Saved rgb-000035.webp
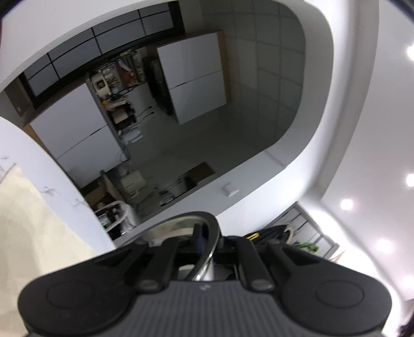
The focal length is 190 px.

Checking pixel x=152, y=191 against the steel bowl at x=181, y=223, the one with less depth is the steel bowl at x=181, y=223.
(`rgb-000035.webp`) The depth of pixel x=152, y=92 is 2.09 meters.
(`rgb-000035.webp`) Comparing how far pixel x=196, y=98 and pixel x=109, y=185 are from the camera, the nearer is pixel x=109, y=185.
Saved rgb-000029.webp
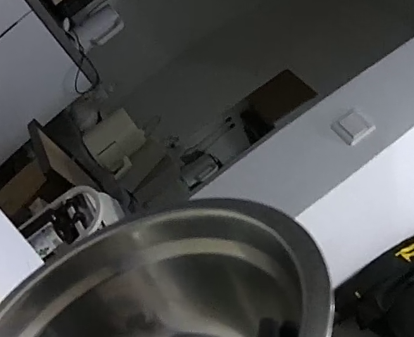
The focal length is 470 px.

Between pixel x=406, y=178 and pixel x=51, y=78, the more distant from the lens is pixel x=51, y=78.
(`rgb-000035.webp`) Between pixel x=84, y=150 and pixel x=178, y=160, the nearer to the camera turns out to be pixel x=84, y=150.
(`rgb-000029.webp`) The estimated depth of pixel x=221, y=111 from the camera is 2.65 meters.
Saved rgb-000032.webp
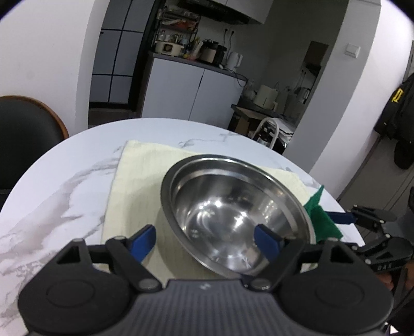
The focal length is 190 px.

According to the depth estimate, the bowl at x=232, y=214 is 0.21 meters from the camera.
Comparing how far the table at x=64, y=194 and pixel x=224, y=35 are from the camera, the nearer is the table at x=64, y=194.
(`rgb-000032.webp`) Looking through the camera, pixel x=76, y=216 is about 0.15 meters away.
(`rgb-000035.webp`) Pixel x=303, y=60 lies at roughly 1.17 meters from the camera.
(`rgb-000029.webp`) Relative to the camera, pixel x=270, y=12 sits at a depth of 2.87 meters.
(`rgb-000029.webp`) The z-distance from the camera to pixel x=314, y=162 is 1.25 meters.
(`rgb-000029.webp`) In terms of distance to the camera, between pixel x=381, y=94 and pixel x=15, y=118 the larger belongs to pixel x=15, y=118.
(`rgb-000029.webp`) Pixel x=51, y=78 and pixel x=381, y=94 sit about 1.39 meters from each other.
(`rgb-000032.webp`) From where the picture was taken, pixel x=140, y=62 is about 1.75 meters away.
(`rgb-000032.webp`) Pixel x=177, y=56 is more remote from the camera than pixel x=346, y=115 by 0.64 meters.
